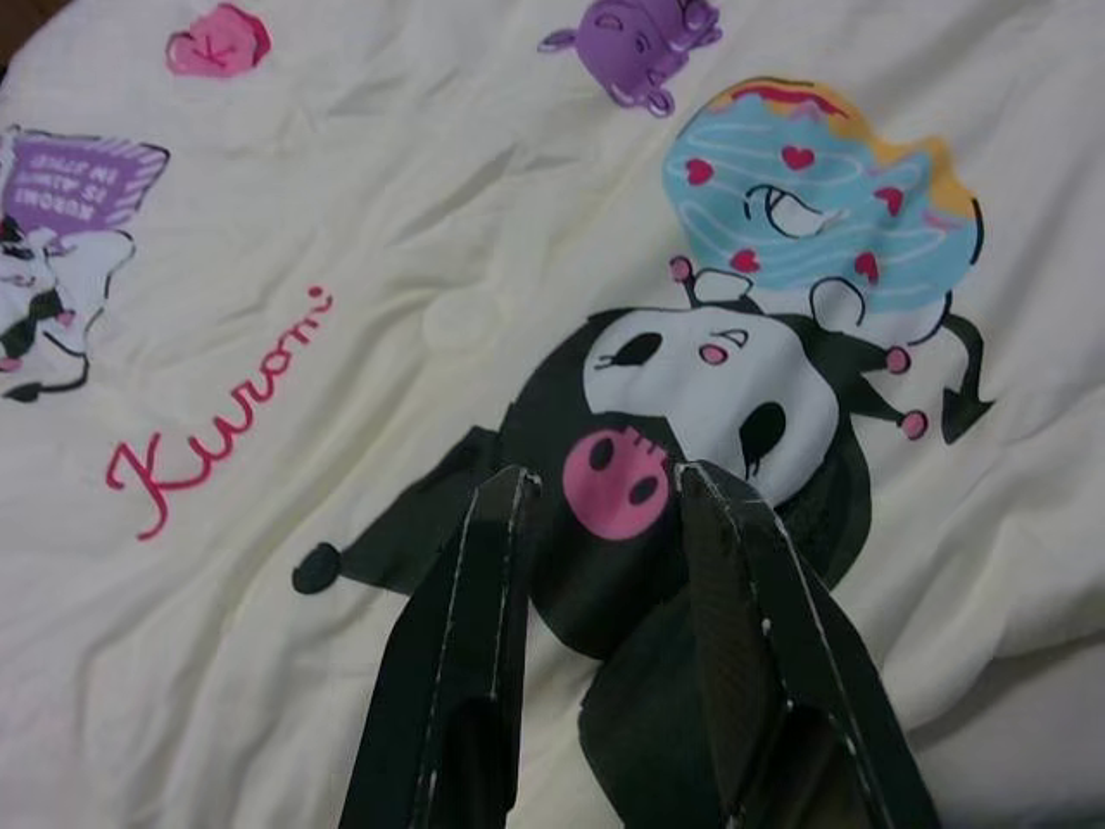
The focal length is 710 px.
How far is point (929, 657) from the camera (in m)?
0.221
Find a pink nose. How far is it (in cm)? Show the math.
Pixel: (615, 479)
Edge pixels: (616, 432), (616, 539)
Size in the image = 539 - 432 = 107 px
Actual size ≈ 3.8 cm
Distance = focal length * actual size / size in the image = 710 * 3.8 / 107 = 25.2 cm
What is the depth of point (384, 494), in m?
0.268
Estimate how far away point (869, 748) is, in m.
0.062
